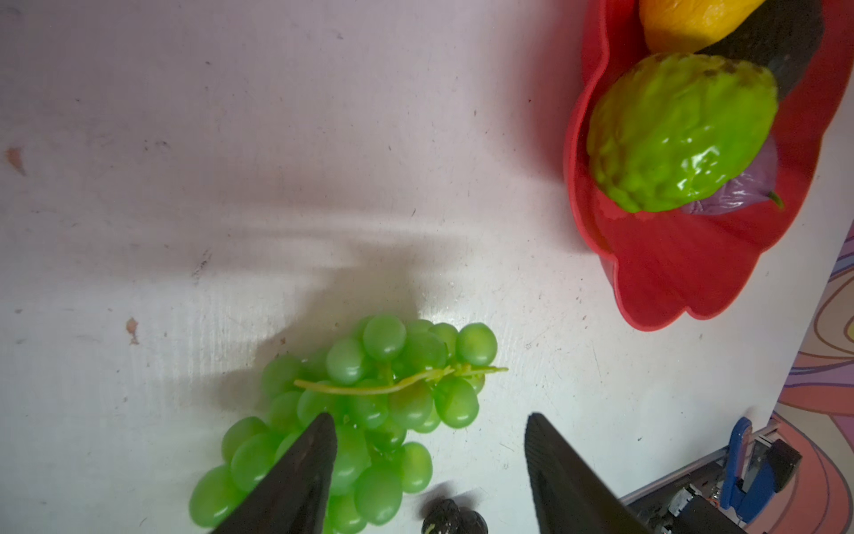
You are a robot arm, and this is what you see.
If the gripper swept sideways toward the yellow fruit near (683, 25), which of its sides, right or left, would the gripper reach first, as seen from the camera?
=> Left
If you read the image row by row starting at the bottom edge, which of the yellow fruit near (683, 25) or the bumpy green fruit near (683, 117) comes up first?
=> The bumpy green fruit
